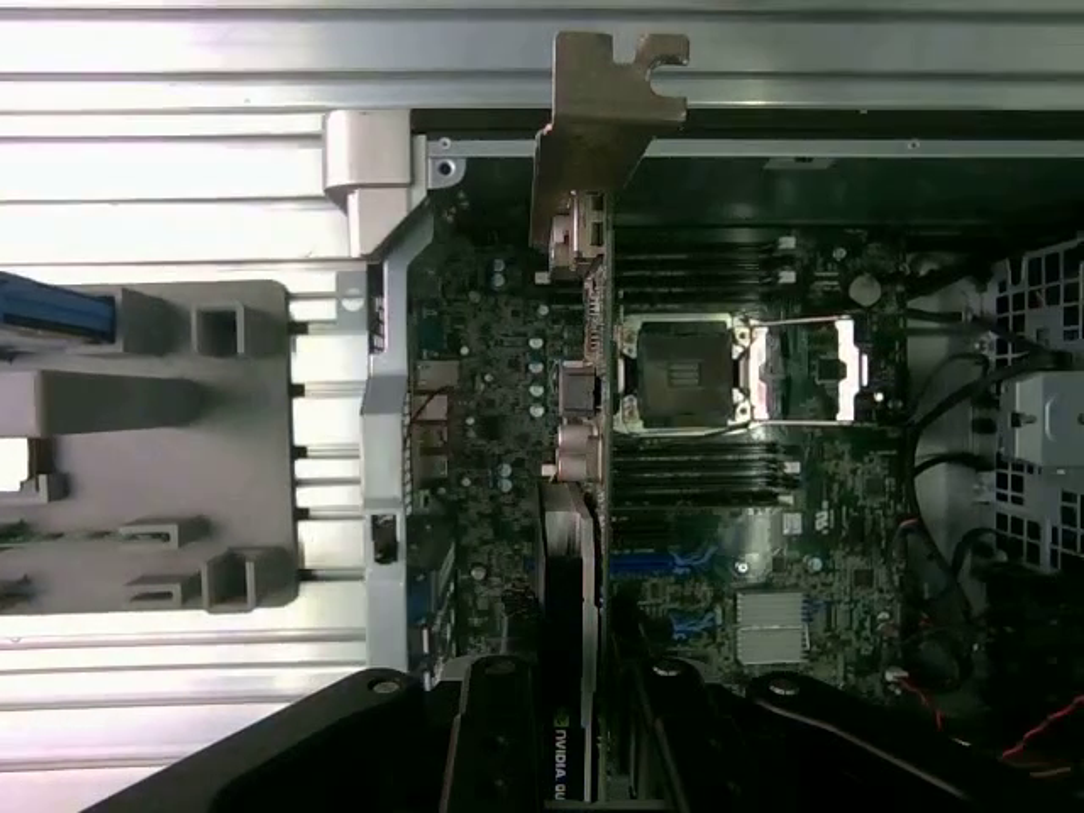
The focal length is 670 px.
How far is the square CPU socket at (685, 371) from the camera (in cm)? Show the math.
Real span: about 6.5 cm
Endpoints: (685, 322), (685, 427)
Apparent span = 427 - 322 = 105 px
Distance from the camera = focal length * real span / apparent span = 670 * 6.5 / 105 = 41.5 cm
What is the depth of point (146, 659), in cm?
42.8
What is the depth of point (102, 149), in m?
0.421
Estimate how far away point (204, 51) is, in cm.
42.0
